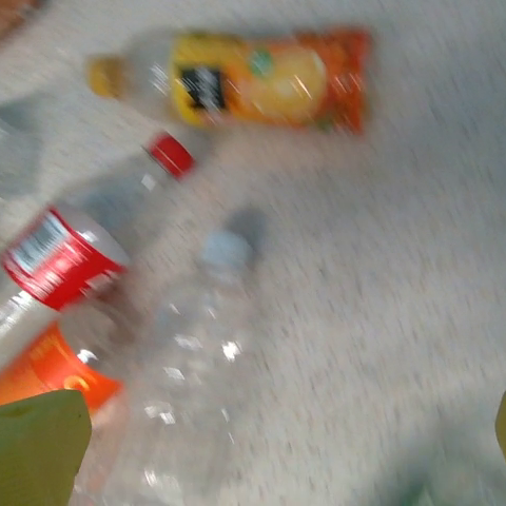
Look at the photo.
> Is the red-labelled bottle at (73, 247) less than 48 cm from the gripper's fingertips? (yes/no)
Yes
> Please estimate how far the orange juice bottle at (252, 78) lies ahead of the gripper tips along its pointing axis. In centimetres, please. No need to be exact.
20 cm
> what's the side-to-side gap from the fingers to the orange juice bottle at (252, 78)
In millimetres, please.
Left: 22 mm
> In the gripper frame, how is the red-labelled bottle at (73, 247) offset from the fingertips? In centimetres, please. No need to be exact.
Left: 13 cm, down: 3 cm, forward: 15 cm
